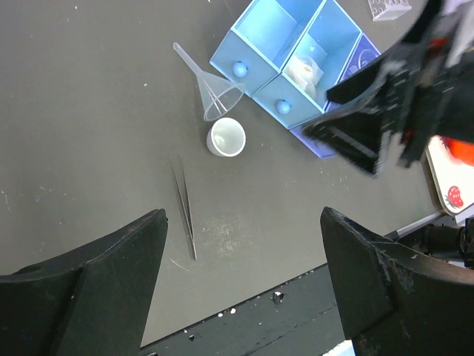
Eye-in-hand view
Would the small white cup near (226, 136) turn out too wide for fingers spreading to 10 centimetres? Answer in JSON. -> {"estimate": false}
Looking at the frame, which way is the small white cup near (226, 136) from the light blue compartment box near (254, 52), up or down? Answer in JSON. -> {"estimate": "down"}
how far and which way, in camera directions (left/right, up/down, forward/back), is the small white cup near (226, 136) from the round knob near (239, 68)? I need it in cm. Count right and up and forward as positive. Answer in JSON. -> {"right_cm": -1.7, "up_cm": -8.2, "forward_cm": 0.7}
